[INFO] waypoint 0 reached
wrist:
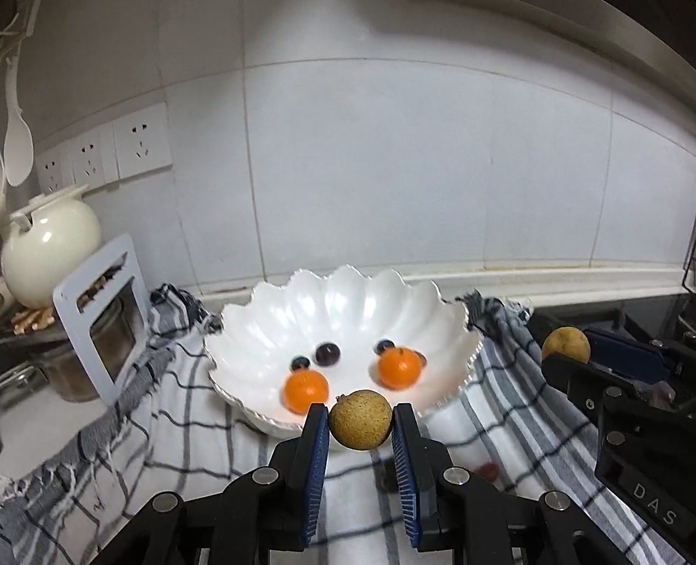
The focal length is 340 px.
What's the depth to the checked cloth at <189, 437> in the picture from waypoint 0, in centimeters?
28.9 centimeters.
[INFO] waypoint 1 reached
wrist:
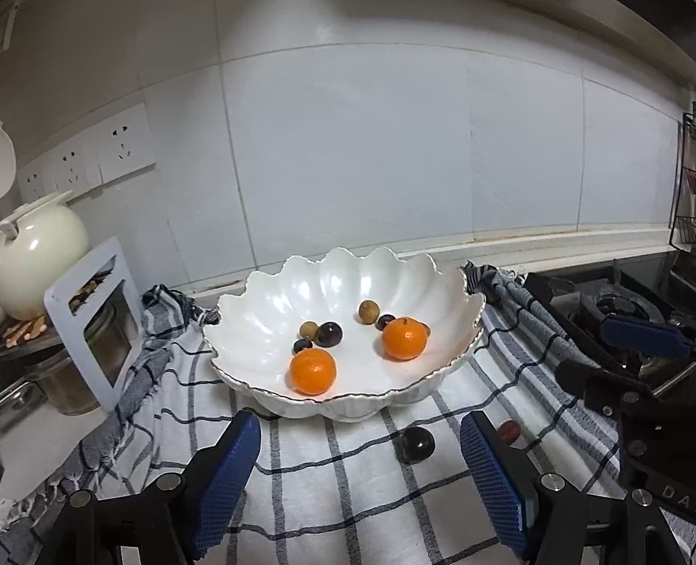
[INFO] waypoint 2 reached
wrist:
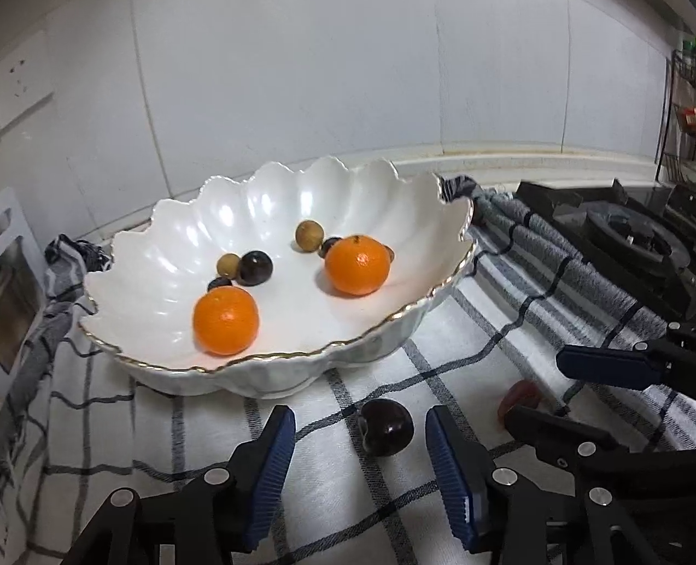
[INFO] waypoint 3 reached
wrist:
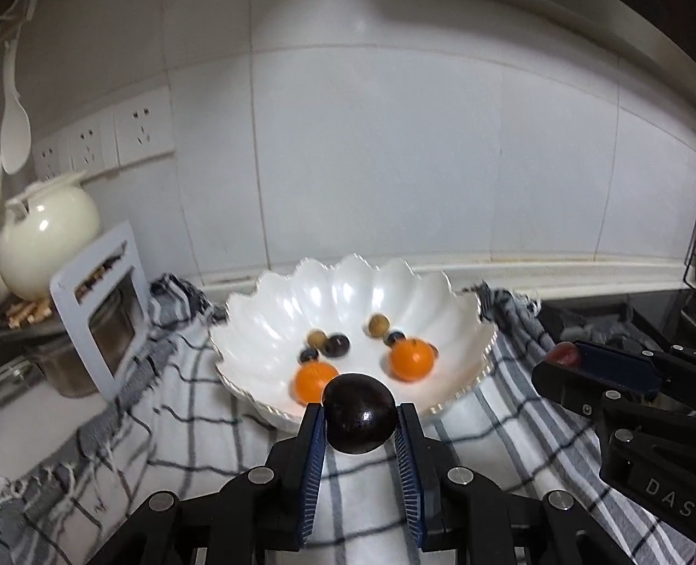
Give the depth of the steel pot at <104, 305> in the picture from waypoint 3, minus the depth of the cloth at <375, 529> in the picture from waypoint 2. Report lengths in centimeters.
20.8 centimeters.
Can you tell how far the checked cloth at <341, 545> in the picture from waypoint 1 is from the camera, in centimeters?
17.4 centimeters.
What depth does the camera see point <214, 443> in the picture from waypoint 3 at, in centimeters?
27.0 centimeters.
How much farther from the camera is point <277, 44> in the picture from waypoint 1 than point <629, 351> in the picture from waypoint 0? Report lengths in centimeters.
22.8 centimeters.
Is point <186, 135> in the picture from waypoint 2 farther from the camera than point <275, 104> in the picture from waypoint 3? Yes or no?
No.
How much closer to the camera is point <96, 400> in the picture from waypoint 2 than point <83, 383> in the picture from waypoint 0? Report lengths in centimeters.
12.7 centimeters.
